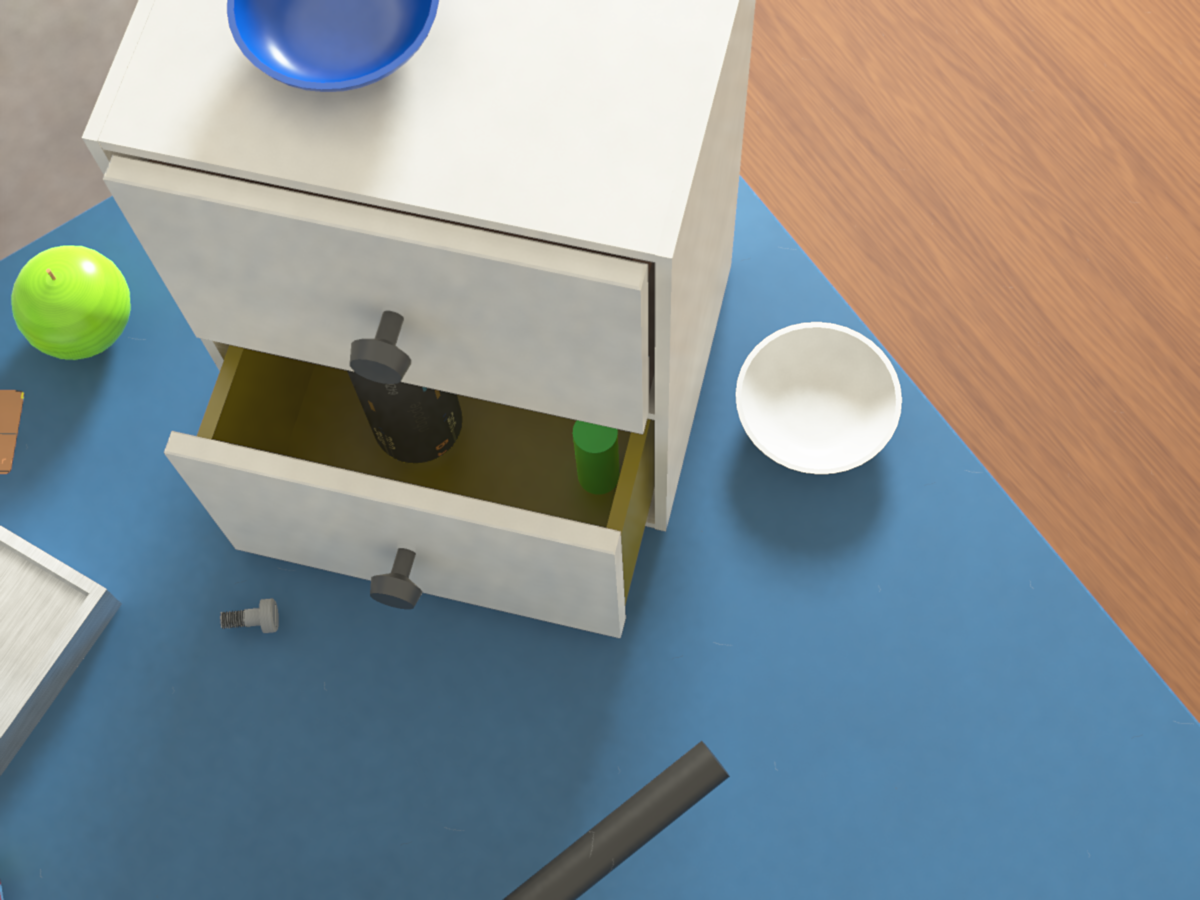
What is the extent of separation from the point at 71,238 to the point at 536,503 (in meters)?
0.35

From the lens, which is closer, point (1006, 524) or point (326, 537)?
point (326, 537)

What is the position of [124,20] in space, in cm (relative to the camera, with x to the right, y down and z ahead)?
(-37.1, -33.5, 130.0)

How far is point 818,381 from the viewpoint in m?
0.99

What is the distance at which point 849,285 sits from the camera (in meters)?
1.85

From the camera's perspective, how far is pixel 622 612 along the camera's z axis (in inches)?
35.82

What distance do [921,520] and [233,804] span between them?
1.375 feet

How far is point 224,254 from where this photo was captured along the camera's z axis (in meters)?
0.73

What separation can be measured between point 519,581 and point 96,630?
25.5 centimetres

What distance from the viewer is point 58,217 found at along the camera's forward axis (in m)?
1.44

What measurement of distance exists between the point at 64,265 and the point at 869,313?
1.06m

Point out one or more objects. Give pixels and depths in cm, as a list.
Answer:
- cylinder (596, 456): 90.8 cm

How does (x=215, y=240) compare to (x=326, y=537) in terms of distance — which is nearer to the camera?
(x=215, y=240)

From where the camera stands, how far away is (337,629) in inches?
37.38

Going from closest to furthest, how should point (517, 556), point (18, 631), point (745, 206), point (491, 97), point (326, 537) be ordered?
point (491, 97) → point (517, 556) → point (326, 537) → point (18, 631) → point (745, 206)

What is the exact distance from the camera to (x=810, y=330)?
3.233 feet

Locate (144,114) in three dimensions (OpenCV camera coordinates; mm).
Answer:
(-188, -138, 687)

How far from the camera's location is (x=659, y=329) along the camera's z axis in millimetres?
717
